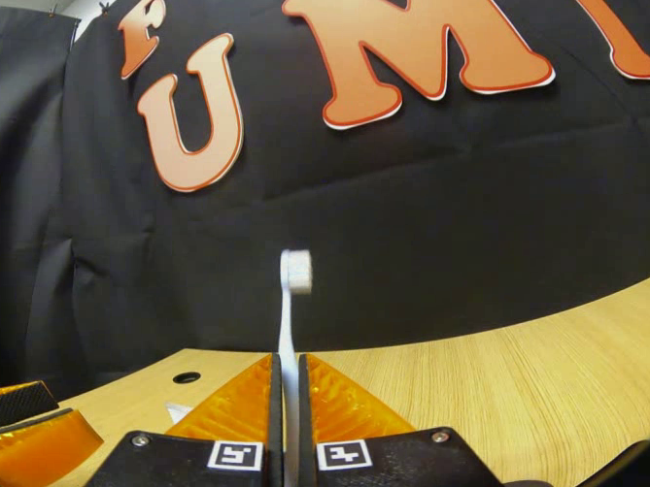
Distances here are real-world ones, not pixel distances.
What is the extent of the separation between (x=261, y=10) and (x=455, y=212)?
529 mm

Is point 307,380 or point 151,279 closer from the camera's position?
point 307,380

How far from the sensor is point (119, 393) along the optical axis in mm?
404

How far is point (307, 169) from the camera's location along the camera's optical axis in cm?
47.4

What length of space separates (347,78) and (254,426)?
47.7 centimetres

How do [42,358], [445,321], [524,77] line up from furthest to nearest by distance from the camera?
1. [42,358]
2. [445,321]
3. [524,77]

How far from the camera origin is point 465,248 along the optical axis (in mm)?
421

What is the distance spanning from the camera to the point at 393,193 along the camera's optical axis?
17.21 inches

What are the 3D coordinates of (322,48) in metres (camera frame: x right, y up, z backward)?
(0.007, 0.347, -0.400)

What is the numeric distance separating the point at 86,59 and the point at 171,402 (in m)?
1.097

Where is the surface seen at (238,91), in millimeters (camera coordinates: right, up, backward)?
(-148, 308, -479)

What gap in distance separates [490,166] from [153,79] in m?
0.727

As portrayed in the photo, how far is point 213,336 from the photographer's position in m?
0.612

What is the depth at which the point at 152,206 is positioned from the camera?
24.48 inches

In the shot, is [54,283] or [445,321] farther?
[54,283]

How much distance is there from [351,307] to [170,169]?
476mm

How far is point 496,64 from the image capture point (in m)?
0.314

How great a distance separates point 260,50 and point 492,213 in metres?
0.483

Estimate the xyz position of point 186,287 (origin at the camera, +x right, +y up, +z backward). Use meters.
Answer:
(-0.295, -0.112, -0.615)

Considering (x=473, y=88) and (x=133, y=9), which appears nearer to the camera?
(x=473, y=88)

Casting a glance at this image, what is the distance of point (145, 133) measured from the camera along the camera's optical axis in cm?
59.4

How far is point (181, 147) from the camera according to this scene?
556mm

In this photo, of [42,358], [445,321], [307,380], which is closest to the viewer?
[307,380]
